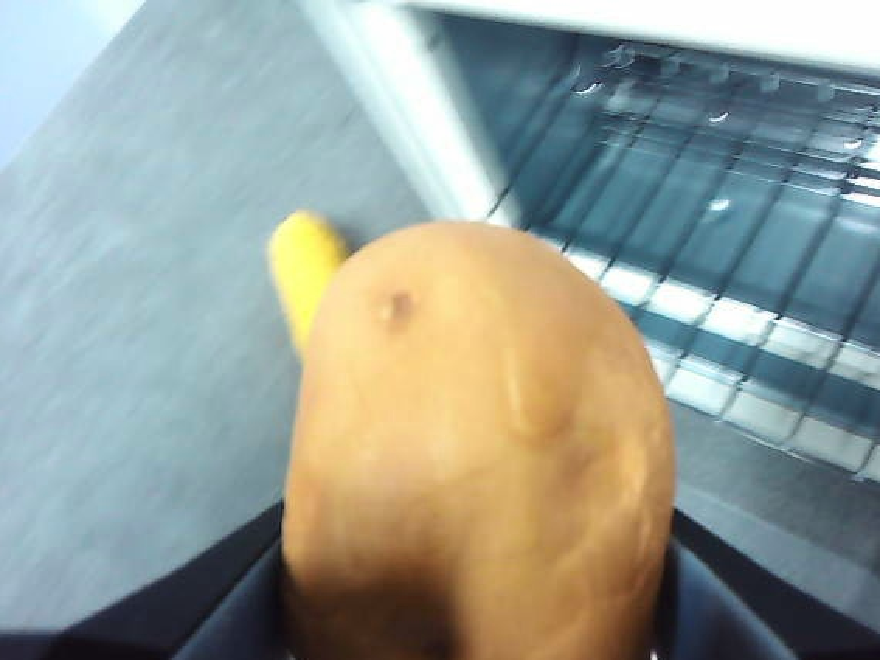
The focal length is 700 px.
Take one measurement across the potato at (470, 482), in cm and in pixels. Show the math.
Actual span ~ 5.5 cm
Endpoints: (287, 482), (674, 482)
Apparent span = 674 - 287 = 387 px
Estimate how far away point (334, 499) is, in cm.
8.8
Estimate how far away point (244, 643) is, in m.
0.096
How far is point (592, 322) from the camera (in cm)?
9.7
